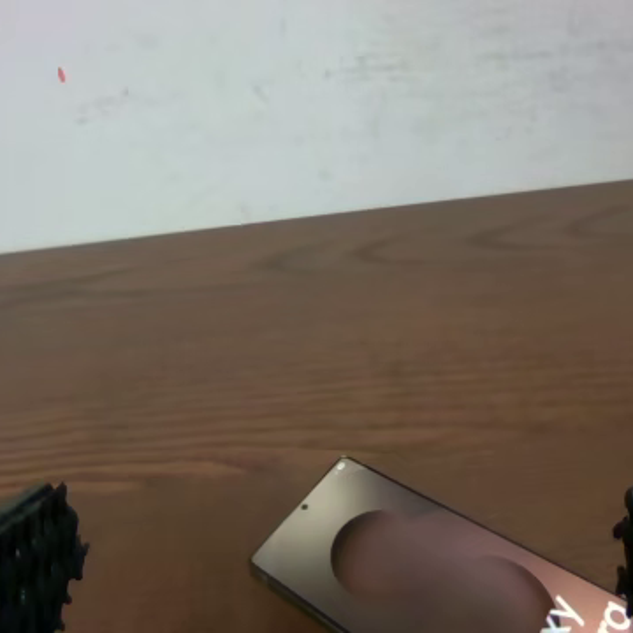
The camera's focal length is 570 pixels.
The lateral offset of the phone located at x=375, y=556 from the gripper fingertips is 8 millimeters right.
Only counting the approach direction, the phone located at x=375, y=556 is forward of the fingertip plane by 117 millimeters.
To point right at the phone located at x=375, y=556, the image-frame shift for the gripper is down.
